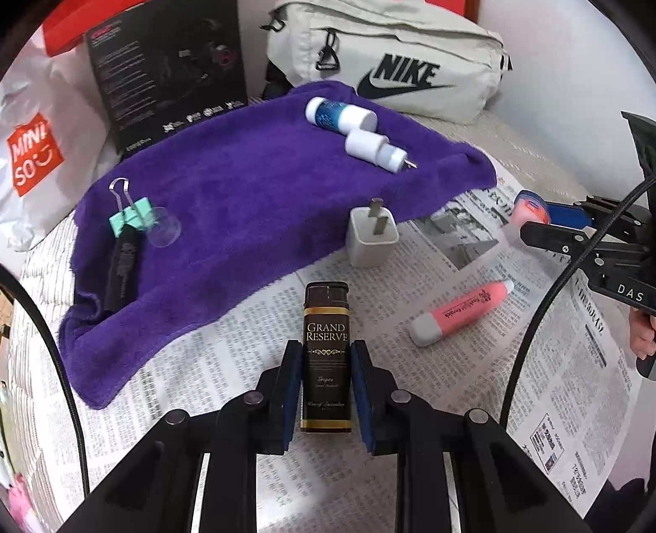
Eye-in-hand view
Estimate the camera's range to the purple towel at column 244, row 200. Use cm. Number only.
19.6

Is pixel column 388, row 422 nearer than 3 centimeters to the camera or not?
nope

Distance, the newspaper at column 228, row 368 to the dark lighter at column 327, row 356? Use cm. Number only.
5.8

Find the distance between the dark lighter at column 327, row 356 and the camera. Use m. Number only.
0.112

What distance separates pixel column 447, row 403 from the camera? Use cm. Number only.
11.2

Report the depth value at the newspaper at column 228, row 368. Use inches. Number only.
5.0

